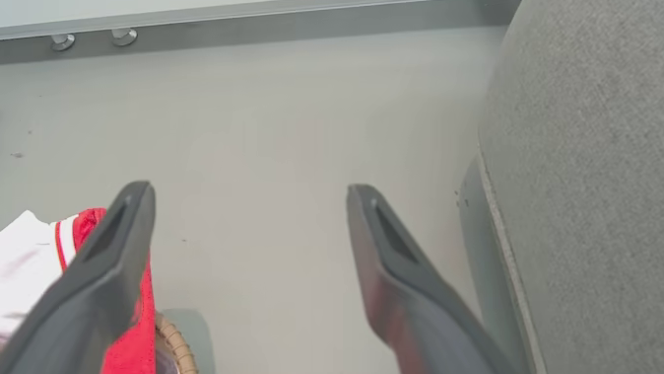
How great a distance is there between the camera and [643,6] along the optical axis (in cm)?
22.7

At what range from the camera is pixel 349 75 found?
0.619m

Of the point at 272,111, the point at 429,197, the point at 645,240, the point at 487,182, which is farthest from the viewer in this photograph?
the point at 272,111

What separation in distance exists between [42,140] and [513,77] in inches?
21.46

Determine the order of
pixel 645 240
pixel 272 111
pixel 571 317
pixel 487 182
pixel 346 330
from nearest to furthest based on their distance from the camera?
pixel 645 240
pixel 571 317
pixel 487 182
pixel 346 330
pixel 272 111

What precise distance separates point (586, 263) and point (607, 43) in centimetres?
10.2

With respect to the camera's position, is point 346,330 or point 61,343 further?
point 346,330

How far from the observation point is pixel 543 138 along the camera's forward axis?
29.4 cm

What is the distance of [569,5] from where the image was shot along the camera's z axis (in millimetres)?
271

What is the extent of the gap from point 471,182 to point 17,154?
0.544 metres

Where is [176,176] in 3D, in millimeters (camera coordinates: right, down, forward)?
(-178, -11, 537)

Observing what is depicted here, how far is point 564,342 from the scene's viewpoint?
0.282m

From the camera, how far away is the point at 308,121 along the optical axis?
0.580 metres

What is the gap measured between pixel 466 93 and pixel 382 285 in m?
0.543

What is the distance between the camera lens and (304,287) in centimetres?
46.5

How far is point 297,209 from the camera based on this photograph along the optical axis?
0.512m

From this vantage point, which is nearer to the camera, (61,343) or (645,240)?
(61,343)

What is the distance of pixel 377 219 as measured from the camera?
3.95 inches

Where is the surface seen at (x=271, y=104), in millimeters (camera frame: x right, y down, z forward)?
(-75, -103, 596)

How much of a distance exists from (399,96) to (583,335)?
38.2 centimetres

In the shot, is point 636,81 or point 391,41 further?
point 391,41

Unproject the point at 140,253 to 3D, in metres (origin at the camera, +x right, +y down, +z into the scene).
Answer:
(-0.037, 0.013, 0.090)

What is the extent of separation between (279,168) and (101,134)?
23.9cm
